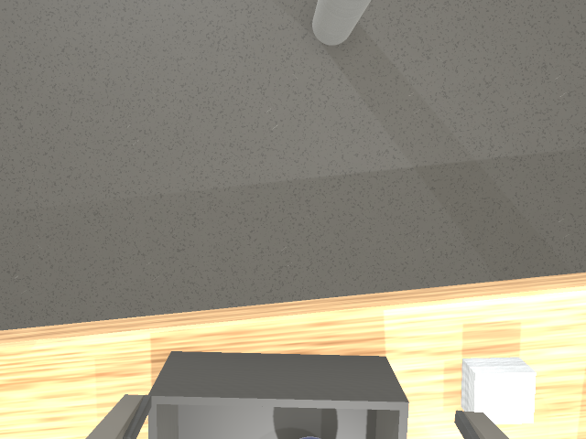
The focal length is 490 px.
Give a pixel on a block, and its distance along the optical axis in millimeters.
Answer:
[499,389], 290 millimeters

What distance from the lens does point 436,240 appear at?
3.882ft

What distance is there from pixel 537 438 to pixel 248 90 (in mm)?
948

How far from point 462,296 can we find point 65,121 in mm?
1067

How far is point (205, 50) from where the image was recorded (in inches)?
43.46

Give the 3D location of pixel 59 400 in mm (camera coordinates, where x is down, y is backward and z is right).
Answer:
(116, -306, -149)

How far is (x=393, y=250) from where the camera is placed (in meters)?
1.184

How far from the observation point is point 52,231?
1.156 m

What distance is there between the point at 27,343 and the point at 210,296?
89.7cm

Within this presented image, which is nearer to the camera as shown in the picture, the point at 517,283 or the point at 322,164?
the point at 517,283

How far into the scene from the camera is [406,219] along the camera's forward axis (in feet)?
3.852

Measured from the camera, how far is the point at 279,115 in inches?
44.48

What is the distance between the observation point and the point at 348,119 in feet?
3.725

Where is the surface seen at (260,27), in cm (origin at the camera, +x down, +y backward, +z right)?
(-43.2, -110.0, -7.4)

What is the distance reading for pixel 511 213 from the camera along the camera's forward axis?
3.866ft

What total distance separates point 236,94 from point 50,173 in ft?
1.571

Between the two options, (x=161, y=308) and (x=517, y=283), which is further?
(x=161, y=308)
